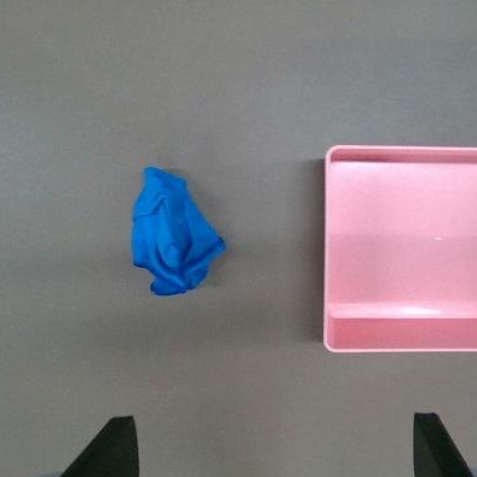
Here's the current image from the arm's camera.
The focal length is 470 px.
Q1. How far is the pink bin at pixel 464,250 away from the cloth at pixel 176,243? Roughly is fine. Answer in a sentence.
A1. Measured point to point, the pink bin at pixel 464,250 and the cloth at pixel 176,243 are 374 mm apart.

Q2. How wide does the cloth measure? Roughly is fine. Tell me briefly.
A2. Measured across, the cloth comes to 98 mm.

